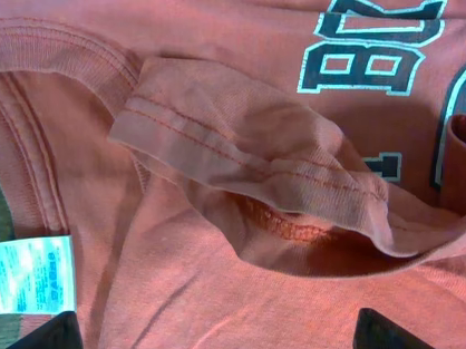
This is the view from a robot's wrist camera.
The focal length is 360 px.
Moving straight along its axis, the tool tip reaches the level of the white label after 5.1 centimeters.
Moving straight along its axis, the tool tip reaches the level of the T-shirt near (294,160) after 3.3 centimeters.
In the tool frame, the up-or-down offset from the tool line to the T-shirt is 3.5 centimeters up.
